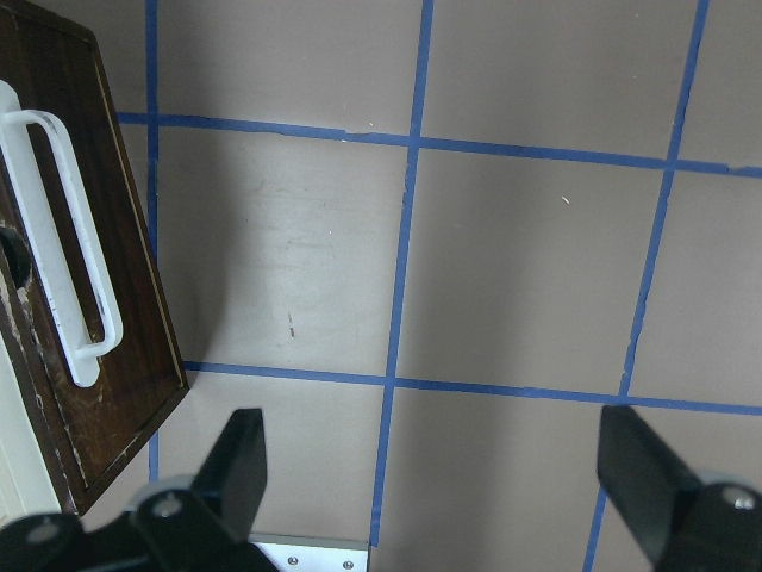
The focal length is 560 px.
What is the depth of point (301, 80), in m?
0.493
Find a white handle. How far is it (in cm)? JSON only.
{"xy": [80, 352], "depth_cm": 37.6}
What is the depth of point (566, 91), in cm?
49.8
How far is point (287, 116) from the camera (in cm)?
50.0
